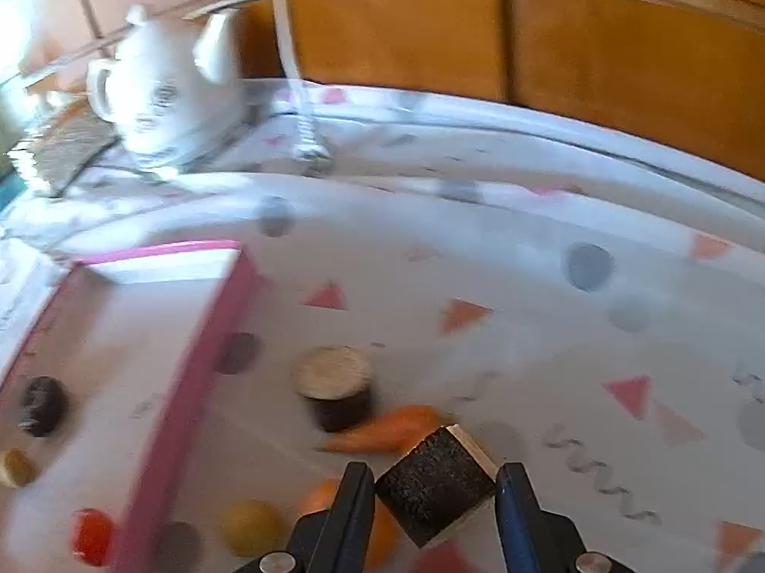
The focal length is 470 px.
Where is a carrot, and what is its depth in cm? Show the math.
Position in the image: (387, 432)
Endpoints: (345, 452), (436, 411)
Apparent span = sqrt((436 - 345)**2 + (452 - 411)**2) = 100 px
Physical span ~ 4.8 cm
Depth = focal length * physical span / apparent span = 470 * 4.8 / 100 = 22.6 cm
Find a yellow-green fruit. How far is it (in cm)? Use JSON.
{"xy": [251, 528], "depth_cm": 18.2}
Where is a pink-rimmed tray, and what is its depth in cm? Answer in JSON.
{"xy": [133, 329], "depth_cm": 28.3}
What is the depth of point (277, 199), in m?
0.317
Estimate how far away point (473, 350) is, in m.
0.255
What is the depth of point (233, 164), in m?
0.411
